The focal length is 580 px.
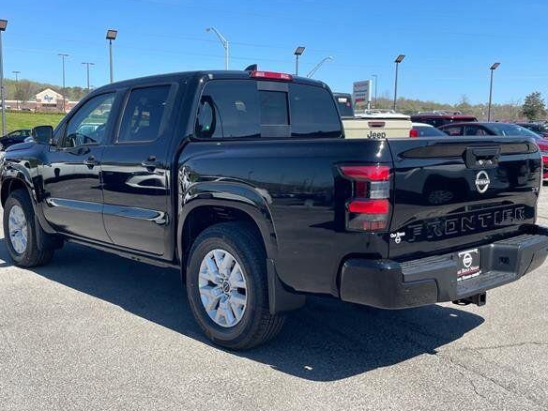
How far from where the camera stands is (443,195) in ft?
11.7

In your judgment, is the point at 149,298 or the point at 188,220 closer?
the point at 188,220

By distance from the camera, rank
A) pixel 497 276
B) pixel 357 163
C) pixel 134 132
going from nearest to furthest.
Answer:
1. pixel 357 163
2. pixel 497 276
3. pixel 134 132

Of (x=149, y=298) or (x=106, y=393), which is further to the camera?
(x=149, y=298)

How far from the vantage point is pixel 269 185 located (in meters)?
3.74

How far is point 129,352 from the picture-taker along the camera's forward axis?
13.6ft

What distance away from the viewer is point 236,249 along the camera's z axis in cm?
398

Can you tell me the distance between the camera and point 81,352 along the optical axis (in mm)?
4144

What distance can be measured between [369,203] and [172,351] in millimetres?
1866

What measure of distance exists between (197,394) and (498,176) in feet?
7.90

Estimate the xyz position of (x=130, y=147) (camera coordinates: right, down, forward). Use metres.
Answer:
(-1.20, -0.48, 4.90)

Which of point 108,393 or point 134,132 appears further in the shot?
point 134,132

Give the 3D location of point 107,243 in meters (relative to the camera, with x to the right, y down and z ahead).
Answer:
(-1.54, 0.35, 5.39)

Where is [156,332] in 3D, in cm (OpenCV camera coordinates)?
(-92, 100, 455)

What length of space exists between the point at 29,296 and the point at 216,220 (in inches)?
91.5

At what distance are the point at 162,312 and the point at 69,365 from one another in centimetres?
121

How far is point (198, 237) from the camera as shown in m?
4.33

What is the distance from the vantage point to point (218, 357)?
4.07 m

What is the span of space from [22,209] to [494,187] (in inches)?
196

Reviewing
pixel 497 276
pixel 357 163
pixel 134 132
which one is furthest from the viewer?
pixel 134 132

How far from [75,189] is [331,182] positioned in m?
3.15

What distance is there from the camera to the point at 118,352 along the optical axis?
4.15m

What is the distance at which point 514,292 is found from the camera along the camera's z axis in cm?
564
